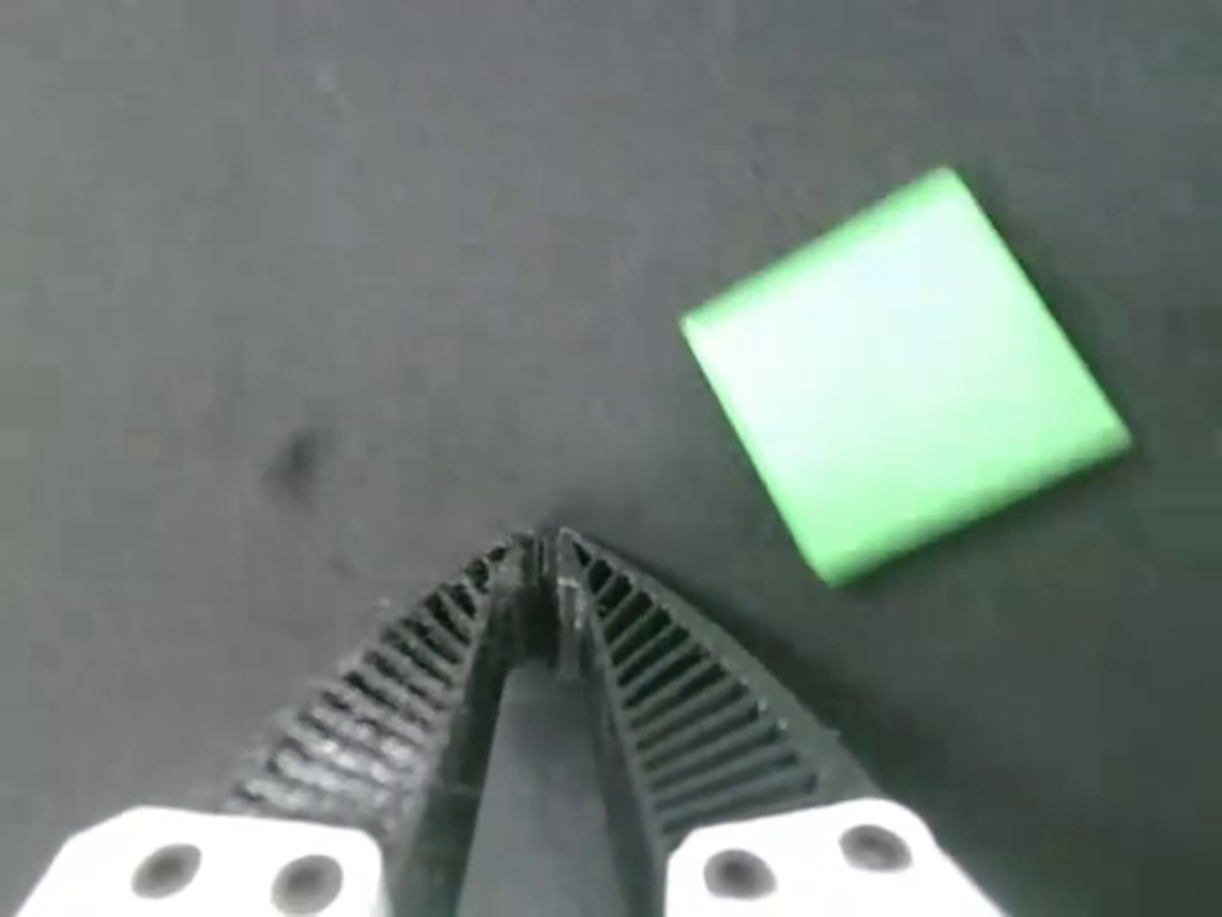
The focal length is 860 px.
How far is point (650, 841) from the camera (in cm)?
8.1
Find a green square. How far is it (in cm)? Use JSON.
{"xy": [898, 373], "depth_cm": 11.7}
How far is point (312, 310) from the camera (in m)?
0.15
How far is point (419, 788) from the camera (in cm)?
8.4
